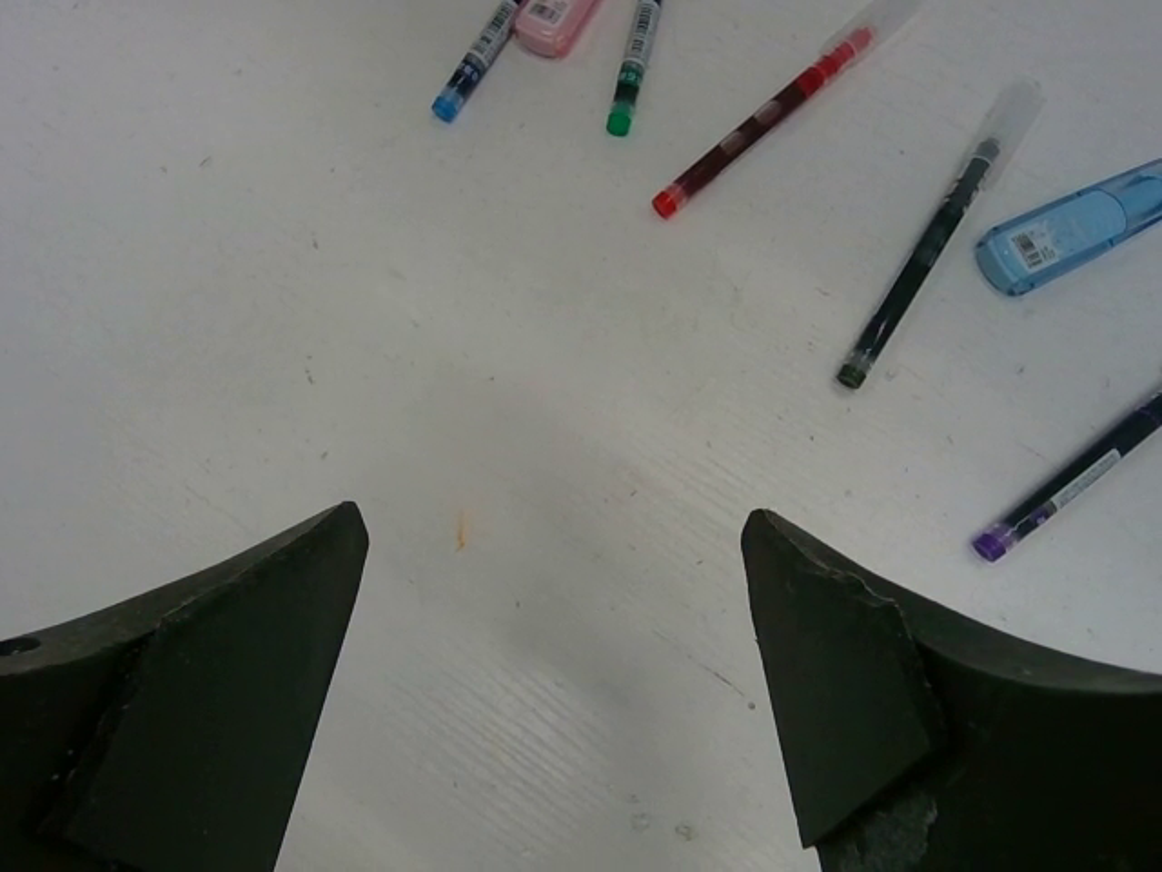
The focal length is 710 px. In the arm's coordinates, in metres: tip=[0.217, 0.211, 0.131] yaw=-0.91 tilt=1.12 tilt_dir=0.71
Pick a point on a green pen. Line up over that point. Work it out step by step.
Green pen: at (630, 75)
Spot straight below the gripper: (593, 564)
Offset right in the image: about 0.016 m
Offset up in the image: about 0.195 m
Image right, in the arm's axes = (cos(yaw), sin(yaw)) = (cos(-0.91), sin(-0.91)) = (0.614, -0.790)
Image up, in the arm's axes = (-sin(yaw), cos(yaw)) = (0.790, 0.614)
Move = offset right * image right + offset up * image up = 0.016 * (0.614, -0.790) + 0.195 * (0.790, 0.614) = (0.164, 0.107) m
Goal = tip + move = (0.217, 0.211) + (0.164, 0.107) = (0.381, 0.318) m
Length of the move = sqrt(0.164^2 + 0.107^2) = 0.196 m
Already lined up (within 0.02 m)? 0.196 >= 0.02, so no
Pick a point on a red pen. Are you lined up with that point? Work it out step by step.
Red pen: at (763, 118)
Spot straight below the gripper: (593, 564)
Offset right in the image: about 0.069 m
Offset up in the image: about 0.173 m
Image right, in the arm's axes = (cos(yaw), sin(yaw)) = (cos(-0.91), sin(-0.91)) = (0.614, -0.790)
Image up, in the arm's axes = (-sin(yaw), cos(yaw)) = (0.790, 0.614)
Move = offset right * image right + offset up * image up = 0.069 * (0.614, -0.790) + 0.173 * (0.790, 0.614) = (0.179, 0.052) m
Goal = tip + move = (0.217, 0.211) + (0.179, 0.052) = (0.396, 0.263) m
Length of the move = sqrt(0.179^2 + 0.052^2) = 0.186 m
Lined up (within 0.02 m)? 0.186 >= 0.02, so no
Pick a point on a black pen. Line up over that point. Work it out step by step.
Black pen: at (926, 255)
Spot straight below the gripper: (593, 564)
Offset right in the image: about 0.126 m
Offset up in the image: about 0.113 m
Image right, in the arm's axes = (cos(yaw), sin(yaw)) = (cos(-0.91), sin(-0.91)) = (0.614, -0.790)
Image up, in the arm's axes = (-sin(yaw), cos(yaw)) = (0.790, 0.614)
Move = offset right * image right + offset up * image up = 0.126 * (0.614, -0.790) + 0.113 * (0.790, 0.614) = (0.167, -0.030) m
Goal = tip + move = (0.217, 0.211) + (0.167, -0.030) = (0.384, 0.181) m
Length of the move = sqrt(0.167^2 + (-0.030)^2) = 0.170 m
Already lined up (within 0.02 m)? 0.170 >= 0.02, so no
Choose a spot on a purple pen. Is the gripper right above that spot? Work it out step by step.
Purple pen: at (1072, 480)
Spot straight below the gripper: (593, 564)
Offset right in the image: about 0.168 m
Offset up in the image: about 0.027 m
Image right, in the arm's axes = (cos(yaw), sin(yaw)) = (cos(-0.91), sin(-0.91)) = (0.614, -0.790)
Image up, in the arm's axes = (-sin(yaw), cos(yaw)) = (0.790, 0.614)
Move = offset right * image right + offset up * image up = 0.168 * (0.614, -0.790) + 0.027 * (0.790, 0.614) = (0.124, -0.116) m
Goal = tip + move = (0.217, 0.211) + (0.124, -0.116) = (0.341, 0.095) m
Length of the move = sqrt(0.124^2 + (-0.116)^2) = 0.170 m
Lined up (within 0.02 m)? 0.170 >= 0.02, so no
